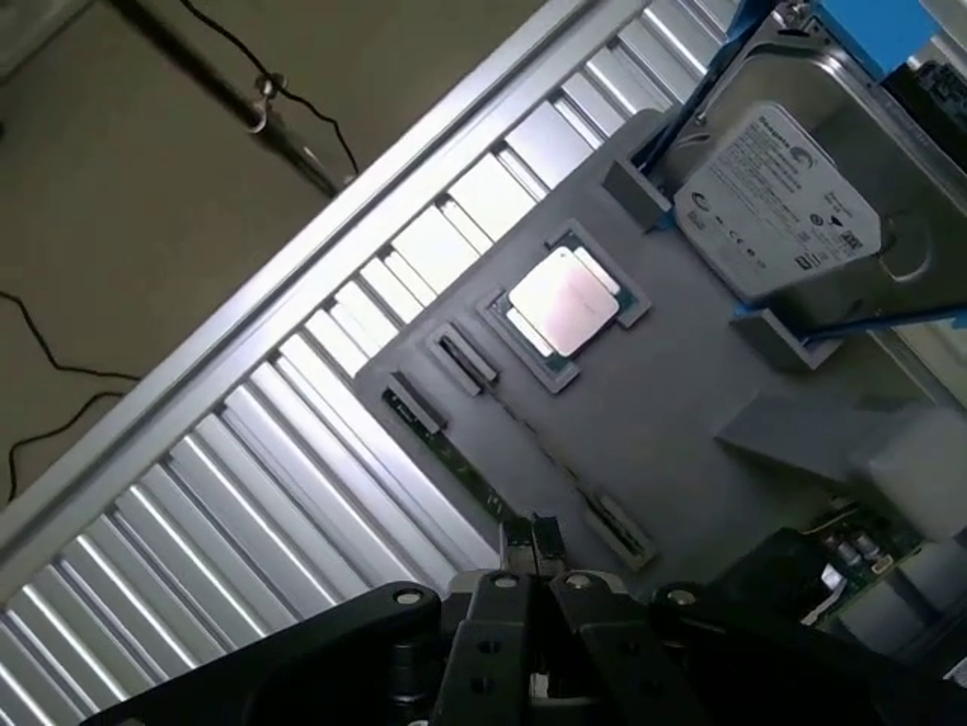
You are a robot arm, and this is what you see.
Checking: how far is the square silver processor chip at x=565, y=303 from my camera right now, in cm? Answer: 28.1 centimetres
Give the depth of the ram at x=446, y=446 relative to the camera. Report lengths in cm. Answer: 28.9 centimetres
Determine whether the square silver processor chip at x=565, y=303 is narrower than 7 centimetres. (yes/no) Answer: yes
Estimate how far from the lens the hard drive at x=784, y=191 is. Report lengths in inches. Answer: 7.8 inches
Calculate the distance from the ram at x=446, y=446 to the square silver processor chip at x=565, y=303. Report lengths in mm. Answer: 89 millimetres
